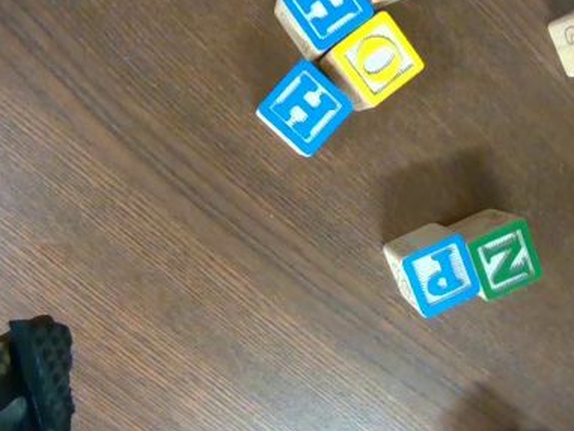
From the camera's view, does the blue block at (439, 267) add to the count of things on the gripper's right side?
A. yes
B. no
A.

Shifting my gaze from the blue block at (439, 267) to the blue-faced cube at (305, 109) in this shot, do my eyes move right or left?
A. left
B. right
A.

